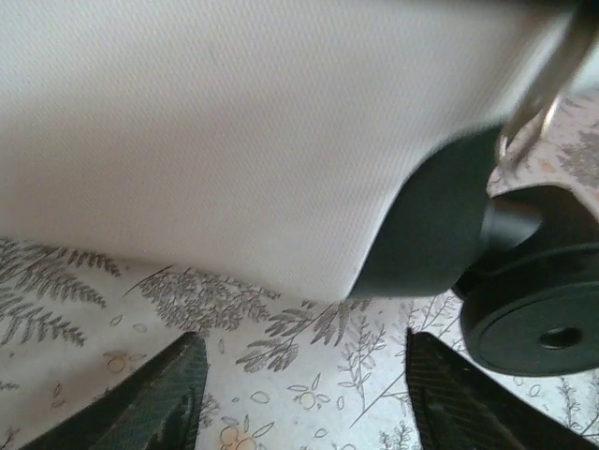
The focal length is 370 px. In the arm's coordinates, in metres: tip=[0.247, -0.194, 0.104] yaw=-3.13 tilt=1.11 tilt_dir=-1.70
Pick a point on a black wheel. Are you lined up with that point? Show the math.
Black wheel: at (529, 318)
Where the gripper would land if it went straight down: (251, 411)
Error right in the image ≈ 0.068 m
Error up in the image ≈ 0.012 m
Image right, in the arm's axes = (cos(yaw), sin(yaw)) = (cos(-3.13), sin(-3.13)) = (-1.000, -0.012)
Image up, in the arm's axes = (-sin(yaw), cos(yaw)) = (0.012, -1.000)
Move = error right × image right + error up × image up = 0.068 × (-1.000, -0.012) + 0.012 × (0.012, -1.000) = (-0.068, -0.013) m
Target = tip + move = (0.247, -0.194) + (-0.068, -0.013) = (0.179, -0.207) m
Distance to move = √((-0.068)² + (-0.013)²) = 0.069 m
Lined up (within 0.02 m)? 0.069 ≥ 0.02, so no
